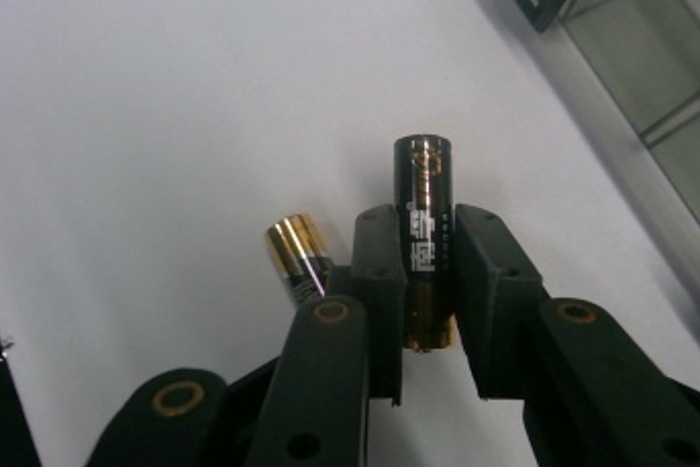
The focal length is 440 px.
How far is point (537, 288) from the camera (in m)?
0.074
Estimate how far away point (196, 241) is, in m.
0.133
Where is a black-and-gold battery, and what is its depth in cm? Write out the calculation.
Pixel: (423, 174)
Opposite edges: (421, 135), (429, 349)
Apparent size = sqrt((429 - 421)^2 + (349 - 135)^2) = 214 px
Physical size: about 4.7 cm
Depth = focal length * physical size / apparent size = 440 * 4.7 / 214 = 9.7 cm
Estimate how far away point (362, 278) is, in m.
0.076
